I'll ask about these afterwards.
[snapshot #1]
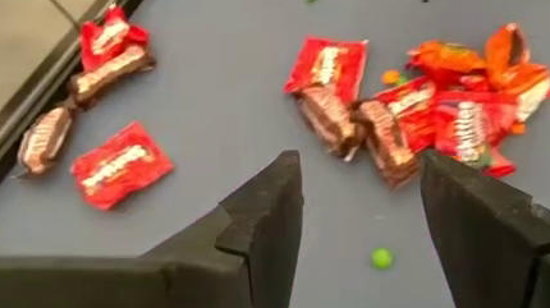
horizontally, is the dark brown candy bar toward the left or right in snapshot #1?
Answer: left
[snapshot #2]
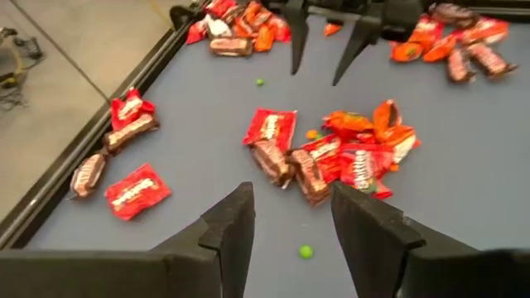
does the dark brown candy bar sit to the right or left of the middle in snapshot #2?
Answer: left
